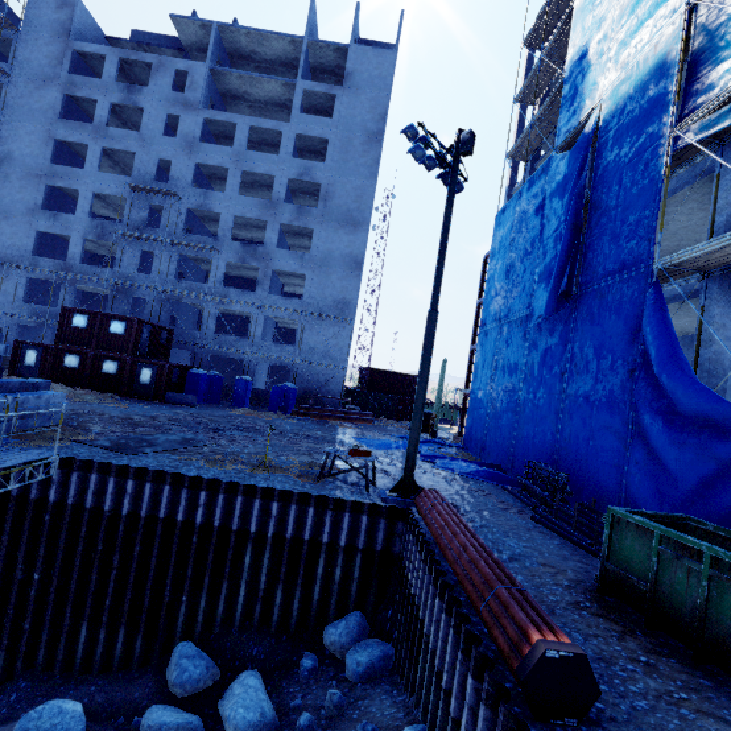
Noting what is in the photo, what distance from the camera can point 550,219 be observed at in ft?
63.3

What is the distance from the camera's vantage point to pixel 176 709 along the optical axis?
377 inches

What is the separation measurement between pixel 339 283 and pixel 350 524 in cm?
2677

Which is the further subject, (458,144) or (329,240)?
(329,240)

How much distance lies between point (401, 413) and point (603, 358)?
95.7 feet

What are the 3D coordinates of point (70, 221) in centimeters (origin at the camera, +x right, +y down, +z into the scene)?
(-2490, -1219, 3495)

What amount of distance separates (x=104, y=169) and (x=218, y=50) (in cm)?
1581

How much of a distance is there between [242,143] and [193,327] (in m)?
17.9

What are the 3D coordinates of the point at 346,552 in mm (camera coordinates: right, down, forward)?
(-545, 5166, 11721)

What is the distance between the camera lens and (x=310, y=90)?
36489 mm

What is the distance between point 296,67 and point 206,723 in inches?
1889

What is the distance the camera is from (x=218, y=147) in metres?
35.8

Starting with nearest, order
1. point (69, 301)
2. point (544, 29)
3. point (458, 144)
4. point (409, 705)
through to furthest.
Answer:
1. point (409, 705)
2. point (458, 144)
3. point (544, 29)
4. point (69, 301)

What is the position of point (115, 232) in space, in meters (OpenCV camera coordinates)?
(-20.13, -10.67, 33.41)

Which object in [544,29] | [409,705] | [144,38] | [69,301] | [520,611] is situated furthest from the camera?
[144,38]

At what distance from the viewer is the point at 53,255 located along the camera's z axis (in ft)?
124

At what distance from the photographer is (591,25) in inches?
745

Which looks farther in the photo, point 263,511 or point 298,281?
point 298,281

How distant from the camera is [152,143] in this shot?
3555 centimetres

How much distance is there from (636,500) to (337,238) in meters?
30.1

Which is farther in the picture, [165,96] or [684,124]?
[165,96]

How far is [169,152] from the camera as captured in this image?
35.6 m

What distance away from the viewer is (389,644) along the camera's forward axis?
10.5 metres
